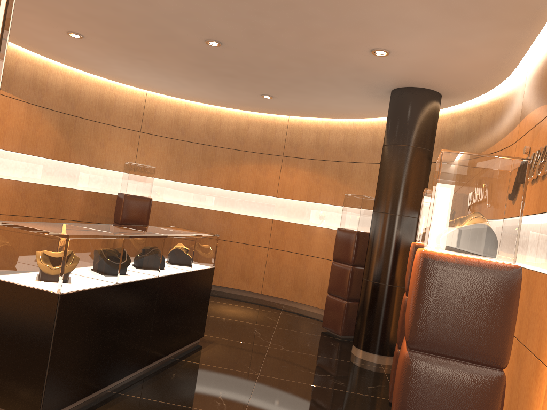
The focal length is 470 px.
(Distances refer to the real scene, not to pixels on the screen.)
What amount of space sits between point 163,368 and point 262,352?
133 cm

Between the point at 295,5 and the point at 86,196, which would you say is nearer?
the point at 295,5

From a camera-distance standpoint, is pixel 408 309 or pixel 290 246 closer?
pixel 408 309

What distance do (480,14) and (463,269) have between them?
2.35 metres

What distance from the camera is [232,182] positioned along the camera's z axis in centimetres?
863

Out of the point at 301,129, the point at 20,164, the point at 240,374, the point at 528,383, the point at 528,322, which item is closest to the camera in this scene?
the point at 528,383

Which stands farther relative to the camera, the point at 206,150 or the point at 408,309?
the point at 206,150

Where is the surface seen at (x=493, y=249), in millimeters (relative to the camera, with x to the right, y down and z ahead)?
(1038, 208, 2237)

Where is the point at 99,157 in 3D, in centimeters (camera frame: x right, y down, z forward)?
(-291, -79, 789)

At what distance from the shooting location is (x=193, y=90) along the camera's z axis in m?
7.61

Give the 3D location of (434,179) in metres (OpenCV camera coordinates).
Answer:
(0.89, -0.14, 2.61)

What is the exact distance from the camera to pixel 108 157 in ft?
26.2

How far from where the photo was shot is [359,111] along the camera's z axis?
23.9 ft

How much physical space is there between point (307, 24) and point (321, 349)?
3.74 m

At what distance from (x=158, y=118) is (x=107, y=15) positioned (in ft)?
11.5

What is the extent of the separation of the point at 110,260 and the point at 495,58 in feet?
12.6

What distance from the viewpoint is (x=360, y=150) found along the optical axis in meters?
7.78

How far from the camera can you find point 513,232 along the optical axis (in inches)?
87.3

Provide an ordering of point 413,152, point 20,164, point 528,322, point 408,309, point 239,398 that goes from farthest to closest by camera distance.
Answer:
point 20,164 > point 413,152 > point 239,398 > point 528,322 > point 408,309

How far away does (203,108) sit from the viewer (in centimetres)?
860

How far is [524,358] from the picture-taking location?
319 centimetres

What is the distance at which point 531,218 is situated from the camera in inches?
140

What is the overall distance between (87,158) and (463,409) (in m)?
7.04
